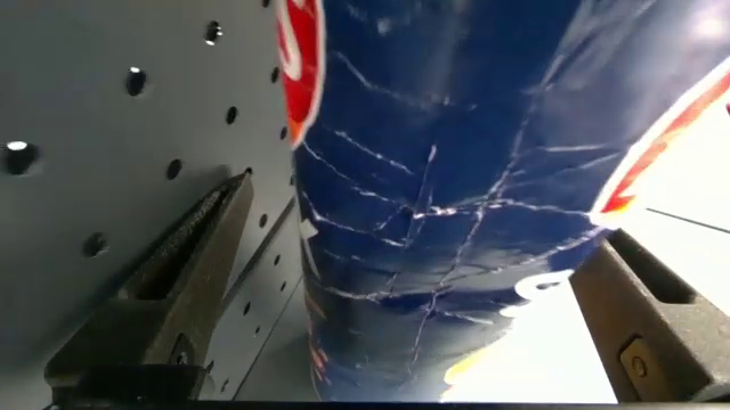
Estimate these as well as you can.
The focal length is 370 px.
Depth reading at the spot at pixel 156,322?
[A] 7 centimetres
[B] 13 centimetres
[A] 7 centimetres
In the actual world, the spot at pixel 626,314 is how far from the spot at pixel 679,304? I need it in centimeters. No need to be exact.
1 centimetre
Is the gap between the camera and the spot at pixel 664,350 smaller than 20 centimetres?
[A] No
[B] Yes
[B] Yes
